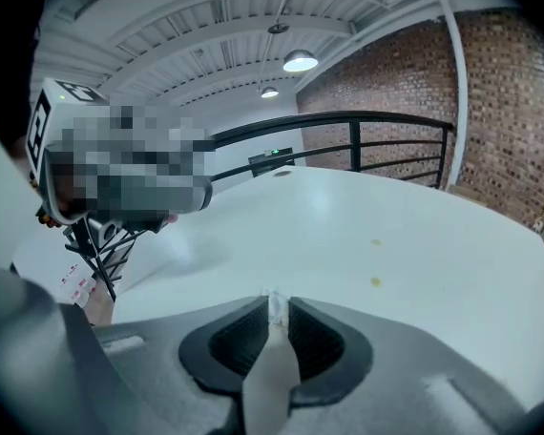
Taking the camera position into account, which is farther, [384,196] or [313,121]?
[313,121]

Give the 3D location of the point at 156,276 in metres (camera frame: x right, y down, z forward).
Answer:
(-0.185, 0.090, 0.188)

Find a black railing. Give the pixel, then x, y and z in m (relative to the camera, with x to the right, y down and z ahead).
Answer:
(355,132), at (0.543, -0.576, 0.800)

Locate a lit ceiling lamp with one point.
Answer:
[300, 61]

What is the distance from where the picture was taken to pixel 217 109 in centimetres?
394.1

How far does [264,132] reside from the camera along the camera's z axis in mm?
704

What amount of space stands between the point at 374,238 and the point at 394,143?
123.0 cm

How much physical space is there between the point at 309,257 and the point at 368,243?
0.238 feet

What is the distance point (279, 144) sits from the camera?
200.60 inches

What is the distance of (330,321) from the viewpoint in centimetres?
6.2

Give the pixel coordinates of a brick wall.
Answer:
(508,95)

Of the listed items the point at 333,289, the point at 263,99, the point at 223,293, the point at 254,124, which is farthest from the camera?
the point at 263,99

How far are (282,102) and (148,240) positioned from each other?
567.7 cm

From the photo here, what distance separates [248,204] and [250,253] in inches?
6.34

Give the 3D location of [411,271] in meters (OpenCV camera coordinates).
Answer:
(0.136, 0.051, 0.100)

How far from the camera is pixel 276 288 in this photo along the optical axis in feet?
0.433

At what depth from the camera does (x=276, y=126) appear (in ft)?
2.283

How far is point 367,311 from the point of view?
3.48 inches

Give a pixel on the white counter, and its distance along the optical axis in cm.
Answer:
[355, 210], 20.8 cm

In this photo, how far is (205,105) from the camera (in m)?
3.792

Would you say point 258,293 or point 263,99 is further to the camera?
point 263,99
